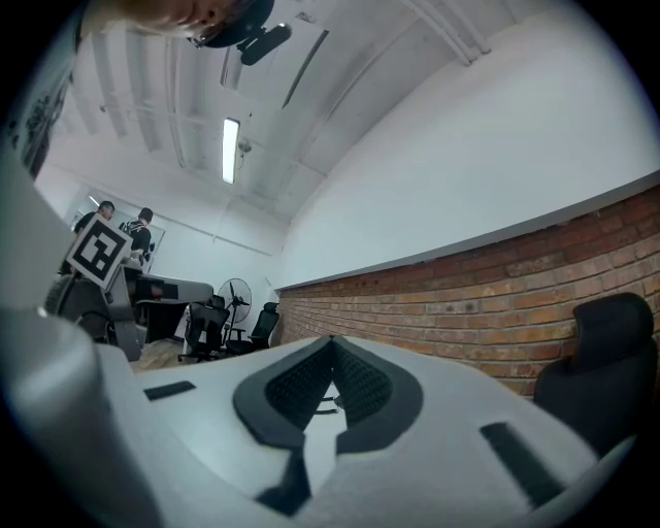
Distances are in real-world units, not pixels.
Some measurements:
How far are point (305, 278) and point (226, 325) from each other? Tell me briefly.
Looks like 1.80 metres.
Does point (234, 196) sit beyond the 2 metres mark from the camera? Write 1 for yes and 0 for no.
1
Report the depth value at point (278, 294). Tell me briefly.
The depth is 3.01 metres.
